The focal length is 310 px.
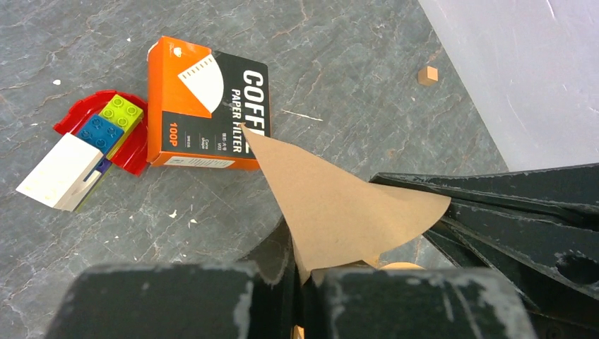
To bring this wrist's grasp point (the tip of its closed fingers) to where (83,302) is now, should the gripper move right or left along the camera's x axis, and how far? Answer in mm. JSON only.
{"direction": "left", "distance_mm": 21}

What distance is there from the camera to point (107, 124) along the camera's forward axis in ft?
1.035

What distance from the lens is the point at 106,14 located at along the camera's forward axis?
1.269ft

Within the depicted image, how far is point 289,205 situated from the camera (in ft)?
0.329

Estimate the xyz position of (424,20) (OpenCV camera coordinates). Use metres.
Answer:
(0.247, -0.308, 0.620)

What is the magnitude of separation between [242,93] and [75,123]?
184mm

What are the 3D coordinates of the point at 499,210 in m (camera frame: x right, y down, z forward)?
(0.070, 0.014, 0.109)

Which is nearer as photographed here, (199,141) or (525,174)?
(525,174)

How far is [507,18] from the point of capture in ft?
1.810

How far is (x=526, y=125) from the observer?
2.021 feet

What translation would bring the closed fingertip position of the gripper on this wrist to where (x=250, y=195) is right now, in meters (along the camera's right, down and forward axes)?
(-0.072, 0.016, 0.268)

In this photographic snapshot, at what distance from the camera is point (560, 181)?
9.5 cm

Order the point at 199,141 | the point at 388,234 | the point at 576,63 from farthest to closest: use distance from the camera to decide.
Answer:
the point at 576,63
the point at 199,141
the point at 388,234

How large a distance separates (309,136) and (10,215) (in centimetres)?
36.3

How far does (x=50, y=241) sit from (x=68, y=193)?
3.40 inches

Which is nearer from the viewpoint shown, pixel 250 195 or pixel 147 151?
pixel 147 151

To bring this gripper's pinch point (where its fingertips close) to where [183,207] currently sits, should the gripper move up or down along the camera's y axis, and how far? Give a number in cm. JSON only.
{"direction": "down", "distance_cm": 2.9}

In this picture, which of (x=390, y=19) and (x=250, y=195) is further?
(x=390, y=19)

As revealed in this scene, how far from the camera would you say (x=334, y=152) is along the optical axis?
18.97 inches

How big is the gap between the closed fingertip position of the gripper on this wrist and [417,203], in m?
0.057

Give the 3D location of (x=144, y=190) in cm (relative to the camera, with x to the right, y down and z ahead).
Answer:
(-19.4, 2.4, 36.9)

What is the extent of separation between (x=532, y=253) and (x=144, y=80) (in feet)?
1.411

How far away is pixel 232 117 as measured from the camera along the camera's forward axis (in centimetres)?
35.9

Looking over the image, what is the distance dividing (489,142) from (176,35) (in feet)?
2.020

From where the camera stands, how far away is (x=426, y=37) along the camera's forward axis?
613mm

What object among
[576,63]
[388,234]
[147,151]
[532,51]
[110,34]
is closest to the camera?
[388,234]

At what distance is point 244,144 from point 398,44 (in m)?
0.390
